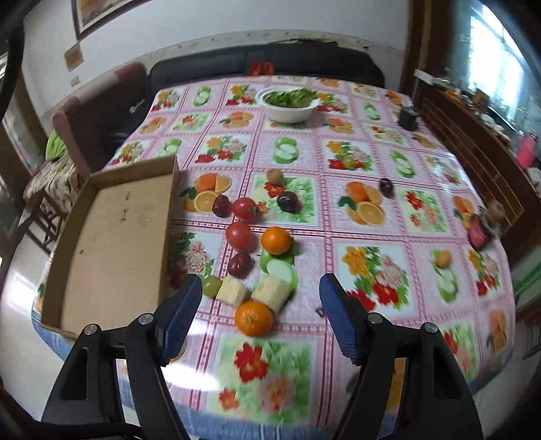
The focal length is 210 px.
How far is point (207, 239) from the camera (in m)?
0.265
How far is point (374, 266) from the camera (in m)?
0.226
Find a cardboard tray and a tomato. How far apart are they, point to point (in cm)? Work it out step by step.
Cardboard tray: pixel (106, 277), depth ≈ 22.1 cm
Tomato: pixel (239, 236), depth ≈ 23.8 cm
Difference across the image ≈ 19.6 cm
Depth difference = 23.8 - 22.1 = 1.7 cm
Straight-line distance = sqrt(difference across the image^2 + depth difference^2) = sqrt(19.6^2 + 1.7^2) = 19.7 cm
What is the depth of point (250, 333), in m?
0.171
